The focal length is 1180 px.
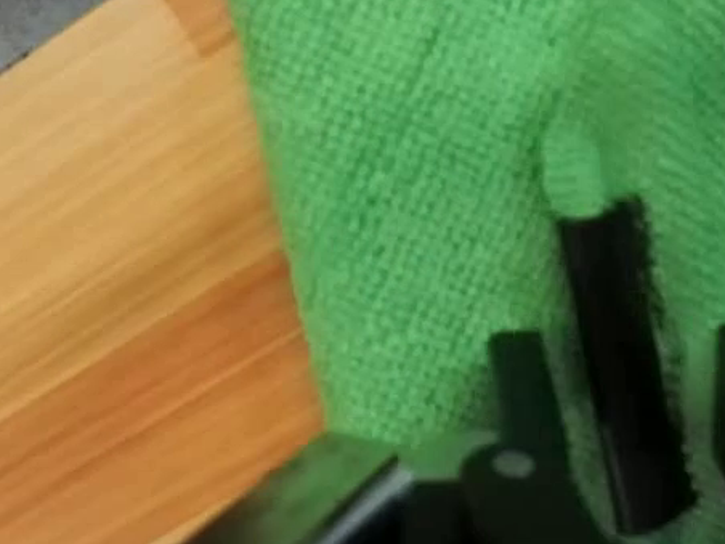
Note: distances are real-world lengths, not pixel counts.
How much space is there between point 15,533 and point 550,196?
4.56 inches

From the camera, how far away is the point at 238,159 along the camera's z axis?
0.197m

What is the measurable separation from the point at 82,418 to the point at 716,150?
11.6 cm

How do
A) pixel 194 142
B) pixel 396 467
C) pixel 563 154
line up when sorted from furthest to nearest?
1. pixel 194 142
2. pixel 563 154
3. pixel 396 467

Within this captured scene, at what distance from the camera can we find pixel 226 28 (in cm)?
19.2

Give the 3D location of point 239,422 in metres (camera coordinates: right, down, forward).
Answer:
(-0.021, 0.026, 0.208)

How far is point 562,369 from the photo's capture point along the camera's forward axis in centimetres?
17.1

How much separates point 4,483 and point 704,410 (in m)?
0.122

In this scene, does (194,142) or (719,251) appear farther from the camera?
(194,142)

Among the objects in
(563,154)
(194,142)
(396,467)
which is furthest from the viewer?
(194,142)

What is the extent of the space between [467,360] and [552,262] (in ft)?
0.063

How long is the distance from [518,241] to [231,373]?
62mm

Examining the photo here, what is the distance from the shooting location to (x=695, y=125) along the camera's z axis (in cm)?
17.0

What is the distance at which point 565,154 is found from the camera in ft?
0.544

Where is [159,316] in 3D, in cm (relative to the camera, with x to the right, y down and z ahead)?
(-3.4, 0.8, 20.4)

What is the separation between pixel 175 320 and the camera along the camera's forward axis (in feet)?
0.670

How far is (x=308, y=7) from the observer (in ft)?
0.563

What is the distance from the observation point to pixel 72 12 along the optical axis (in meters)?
0.791

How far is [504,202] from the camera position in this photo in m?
0.169

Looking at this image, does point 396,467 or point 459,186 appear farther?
point 459,186

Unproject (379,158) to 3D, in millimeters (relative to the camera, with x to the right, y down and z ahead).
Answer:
(3, -17, 172)

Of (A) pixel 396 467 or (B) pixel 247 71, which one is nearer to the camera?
(A) pixel 396 467

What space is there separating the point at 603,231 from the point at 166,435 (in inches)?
3.49
